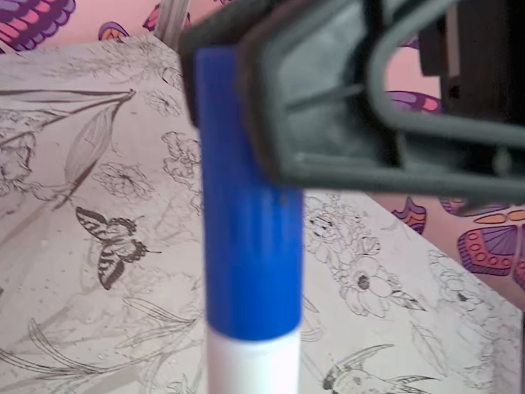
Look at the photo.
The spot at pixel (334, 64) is 11.6 inches above the table.
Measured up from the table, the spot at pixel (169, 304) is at 0.0 inches.
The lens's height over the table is 12.2 inches.
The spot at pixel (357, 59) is 11.7 inches above the table.
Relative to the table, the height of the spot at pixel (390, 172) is 11.3 inches.
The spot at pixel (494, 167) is 11.5 inches above the table.
